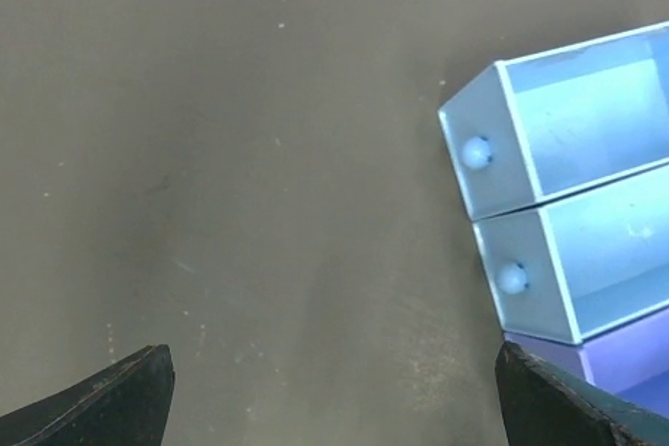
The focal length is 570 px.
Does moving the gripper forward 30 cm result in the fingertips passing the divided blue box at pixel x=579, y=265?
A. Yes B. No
A
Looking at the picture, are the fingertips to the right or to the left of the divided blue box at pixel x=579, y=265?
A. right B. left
B
